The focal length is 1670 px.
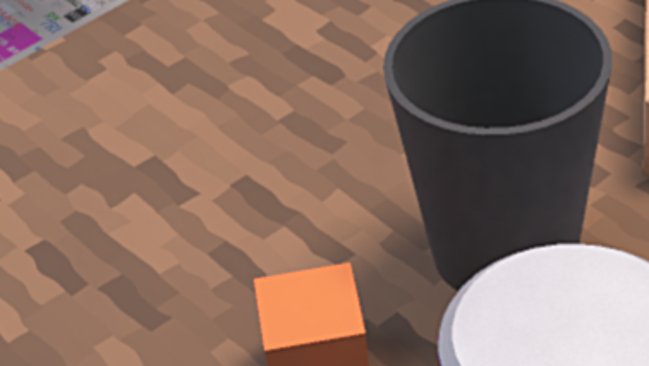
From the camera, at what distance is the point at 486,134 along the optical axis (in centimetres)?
54.7

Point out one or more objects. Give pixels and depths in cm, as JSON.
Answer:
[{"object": "cup", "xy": [498, 86], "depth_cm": 62.3}, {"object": "block", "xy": [313, 339], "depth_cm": 56.7}]

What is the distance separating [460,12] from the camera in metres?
0.604

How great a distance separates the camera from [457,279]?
24.30 inches

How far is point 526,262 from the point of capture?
476 mm

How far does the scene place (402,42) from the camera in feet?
1.938

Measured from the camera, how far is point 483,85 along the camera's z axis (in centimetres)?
62.3

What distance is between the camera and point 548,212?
1.909 ft

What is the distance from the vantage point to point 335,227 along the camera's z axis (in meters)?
0.657
